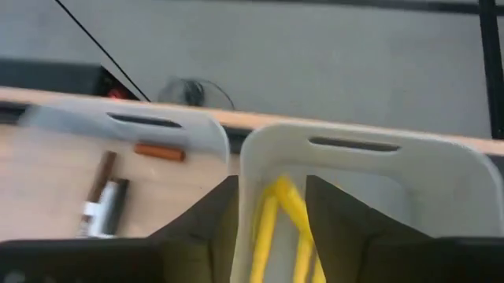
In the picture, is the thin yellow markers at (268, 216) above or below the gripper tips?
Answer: The thin yellow markers at (268, 216) appears below the gripper tips in the picture.
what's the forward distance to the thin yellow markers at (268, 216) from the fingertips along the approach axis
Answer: Around 7.0 centimeters forward.
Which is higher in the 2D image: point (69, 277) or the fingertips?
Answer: The fingertips are higher in the 2D image.
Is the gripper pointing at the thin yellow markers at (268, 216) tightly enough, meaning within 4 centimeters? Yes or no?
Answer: No
